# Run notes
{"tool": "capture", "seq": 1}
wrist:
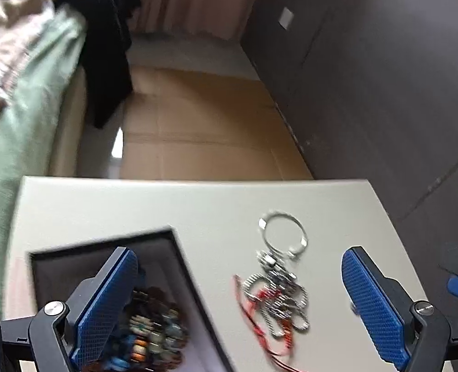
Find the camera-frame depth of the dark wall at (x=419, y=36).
Maybe 55.3 cm.
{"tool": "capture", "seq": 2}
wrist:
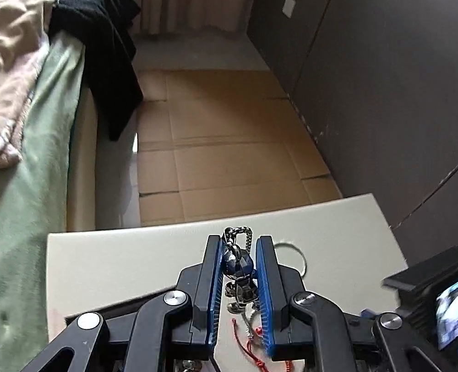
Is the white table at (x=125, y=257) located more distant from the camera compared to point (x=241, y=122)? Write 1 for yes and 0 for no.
0
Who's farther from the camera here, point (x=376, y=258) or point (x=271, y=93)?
I'd go with point (x=271, y=93).
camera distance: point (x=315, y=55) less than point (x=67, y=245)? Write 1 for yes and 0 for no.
0
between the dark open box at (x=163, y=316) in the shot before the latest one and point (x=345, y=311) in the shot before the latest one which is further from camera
Looks like point (x=345, y=311) in the shot before the latest one.
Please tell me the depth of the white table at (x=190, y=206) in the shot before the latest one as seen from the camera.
Depth: 27.7 cm.
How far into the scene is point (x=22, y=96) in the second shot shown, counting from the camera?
About 36.2 cm.
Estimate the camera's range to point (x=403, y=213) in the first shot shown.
That's 65.9 cm.
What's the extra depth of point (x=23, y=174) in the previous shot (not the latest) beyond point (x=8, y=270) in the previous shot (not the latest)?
I'd say 8.1 cm.
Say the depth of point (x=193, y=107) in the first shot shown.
Looks like 110.1 cm.
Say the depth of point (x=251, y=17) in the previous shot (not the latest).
Looks like 146.8 cm.
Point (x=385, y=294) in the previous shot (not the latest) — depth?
Depth: 7.7 cm.
